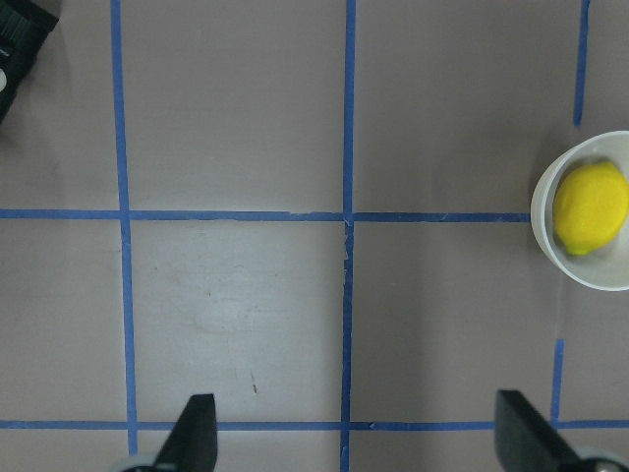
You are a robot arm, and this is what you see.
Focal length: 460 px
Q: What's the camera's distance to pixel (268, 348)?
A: About 51.0 cm.
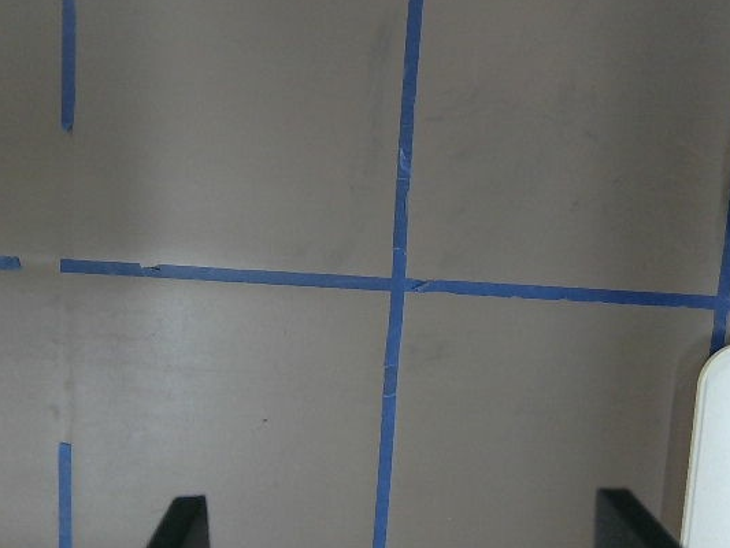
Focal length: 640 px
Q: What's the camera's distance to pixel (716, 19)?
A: About 44.5 cm.
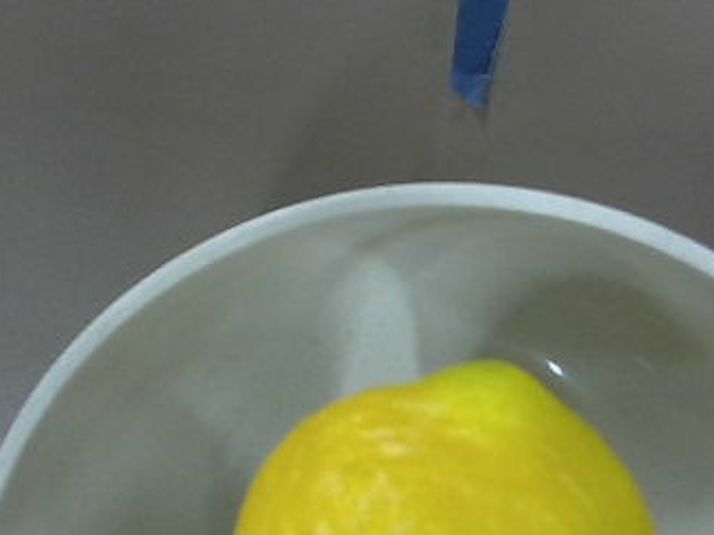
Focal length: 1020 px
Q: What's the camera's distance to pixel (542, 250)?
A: About 20.6 cm.
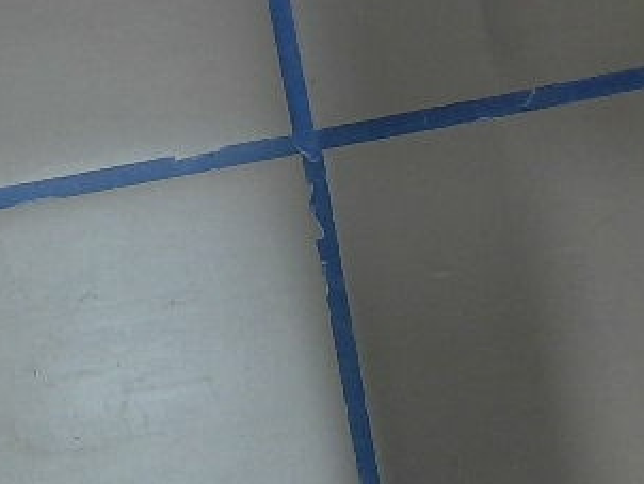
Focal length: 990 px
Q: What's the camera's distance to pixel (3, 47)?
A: About 45.2 cm.
